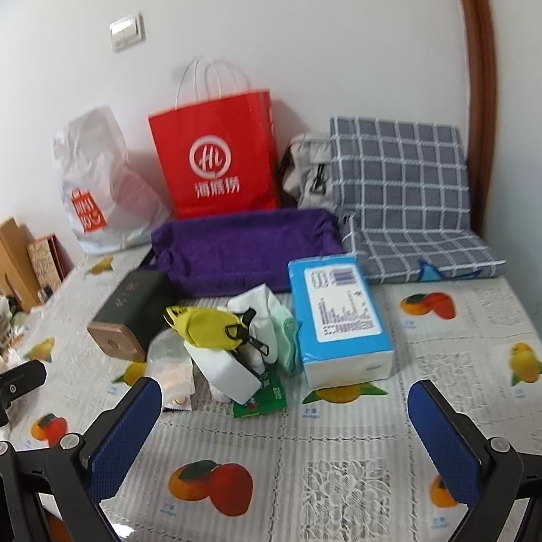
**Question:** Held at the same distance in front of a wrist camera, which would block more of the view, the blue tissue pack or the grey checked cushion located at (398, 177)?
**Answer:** the grey checked cushion

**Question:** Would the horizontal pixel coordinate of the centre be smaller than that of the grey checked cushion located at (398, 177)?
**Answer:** yes

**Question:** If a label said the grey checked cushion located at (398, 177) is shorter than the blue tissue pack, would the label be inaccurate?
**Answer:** yes

